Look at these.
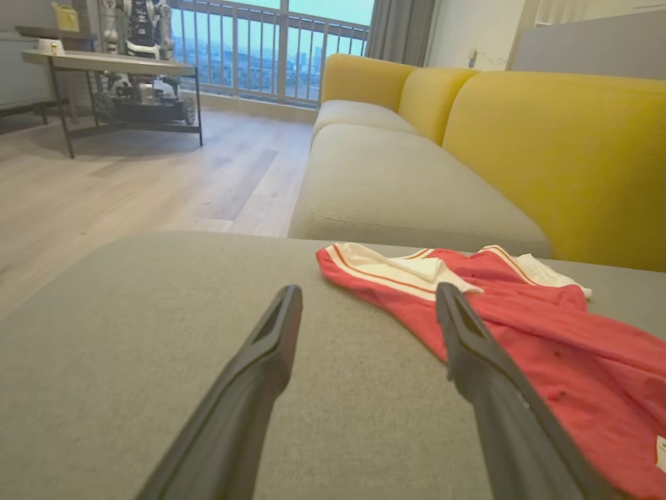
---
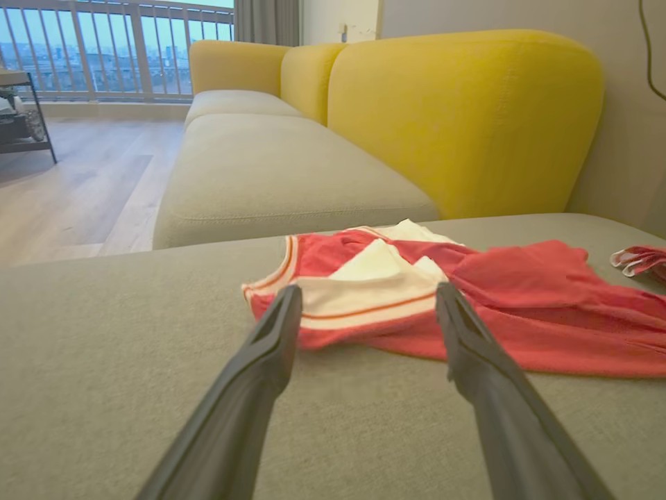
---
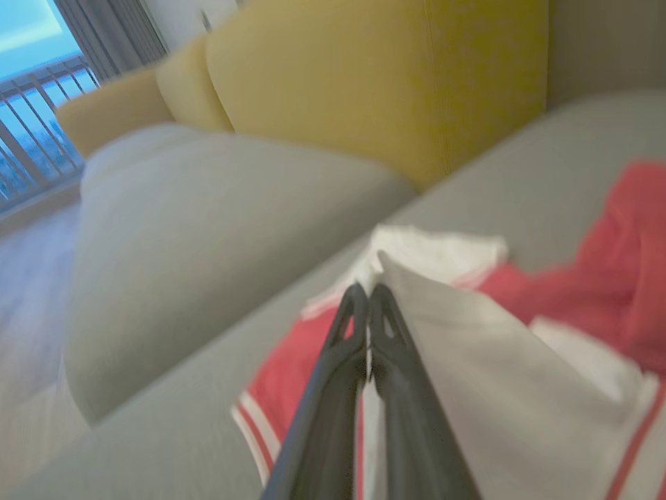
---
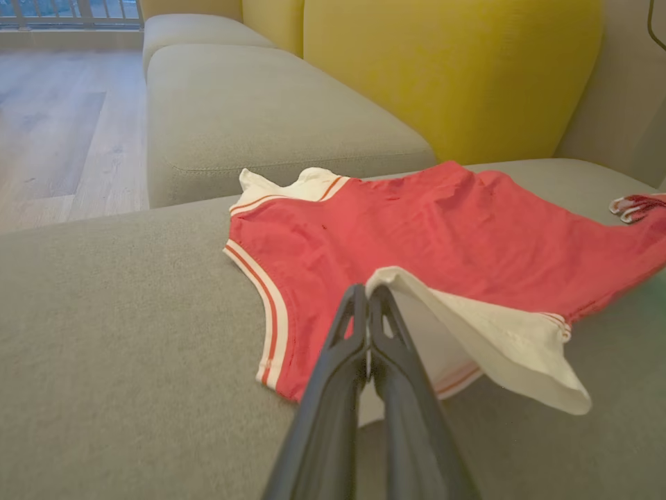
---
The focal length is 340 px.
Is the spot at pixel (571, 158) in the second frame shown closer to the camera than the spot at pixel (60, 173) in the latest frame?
Yes.
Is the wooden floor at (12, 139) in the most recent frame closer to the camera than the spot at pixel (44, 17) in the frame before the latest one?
Yes.
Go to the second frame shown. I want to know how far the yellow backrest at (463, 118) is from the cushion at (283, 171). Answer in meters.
Roughly 0.40 m.
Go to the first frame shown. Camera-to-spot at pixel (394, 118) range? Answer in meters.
Roughly 2.06 m.
